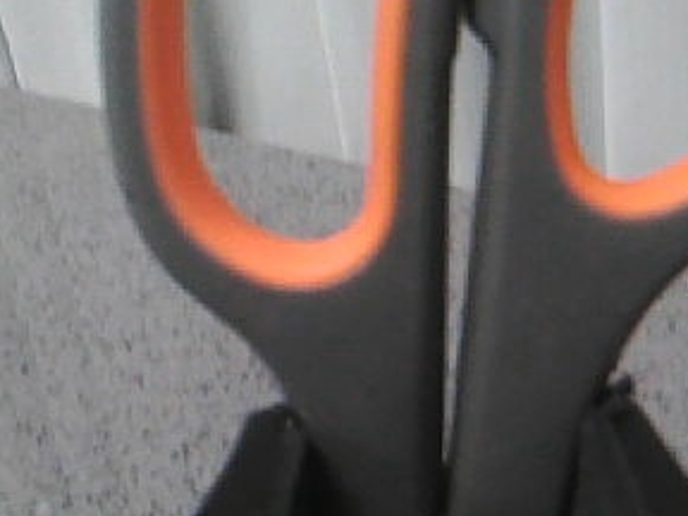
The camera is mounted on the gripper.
1. hey which is further back, the surface at 72,32 or the surface at 560,194
Options: the surface at 560,194 | the surface at 72,32
the surface at 72,32
2. Depth to the scissors at 498,142, please.
Options: 68 millimeters | 174 millimeters | 108 millimeters
108 millimeters
3. What is the distance between the camera and the surface at 142,323?
Options: 254 millimeters | 395 millimeters
395 millimeters
4. Given 51 millimeters, is the surface at 397,242 nearer the camera than that?
Options: Yes | No
No
